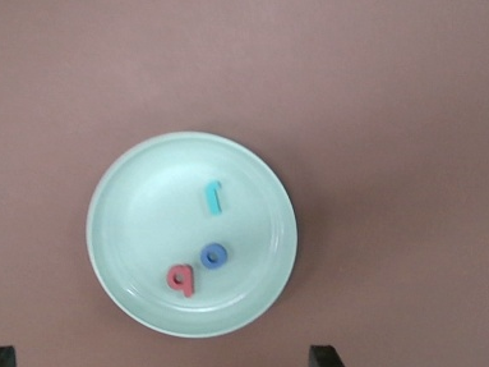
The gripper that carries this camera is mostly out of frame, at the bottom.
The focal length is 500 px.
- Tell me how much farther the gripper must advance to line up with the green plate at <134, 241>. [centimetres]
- Something like 32.1cm.
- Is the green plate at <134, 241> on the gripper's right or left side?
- Left.
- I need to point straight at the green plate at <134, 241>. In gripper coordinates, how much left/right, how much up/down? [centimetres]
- The gripper should go 5.0cm left and 3.6cm down.
